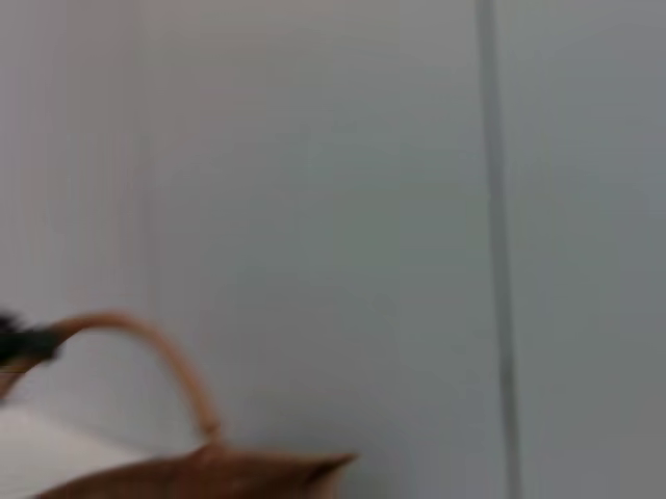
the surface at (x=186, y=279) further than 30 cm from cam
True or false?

True.

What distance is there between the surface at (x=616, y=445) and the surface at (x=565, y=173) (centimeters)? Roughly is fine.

18 cm.

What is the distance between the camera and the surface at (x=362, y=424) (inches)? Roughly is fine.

21 in.

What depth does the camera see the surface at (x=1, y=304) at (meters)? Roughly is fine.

0.79 m.

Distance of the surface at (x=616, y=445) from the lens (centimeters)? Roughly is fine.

41 cm.

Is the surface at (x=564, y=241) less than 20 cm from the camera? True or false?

False.

